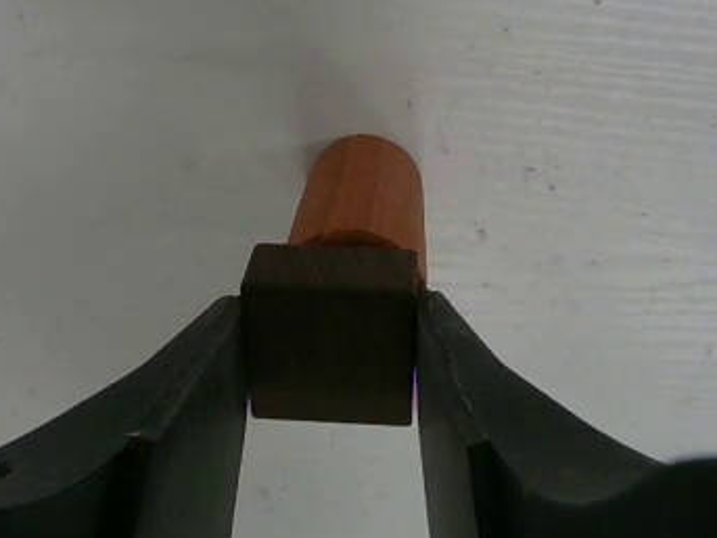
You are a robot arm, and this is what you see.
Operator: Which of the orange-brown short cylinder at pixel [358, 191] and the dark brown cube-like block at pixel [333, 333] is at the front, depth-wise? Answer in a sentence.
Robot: Looking at the orange-brown short cylinder at pixel [358, 191] and the dark brown cube-like block at pixel [333, 333], the camera sits closer to the dark brown cube-like block.
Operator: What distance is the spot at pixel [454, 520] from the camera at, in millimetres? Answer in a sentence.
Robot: The estimated depth of the spot at pixel [454, 520] from the camera is 76 mm.
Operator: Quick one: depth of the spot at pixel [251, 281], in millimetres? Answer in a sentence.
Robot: The distance between the camera and the spot at pixel [251, 281] comes out to 138 mm.
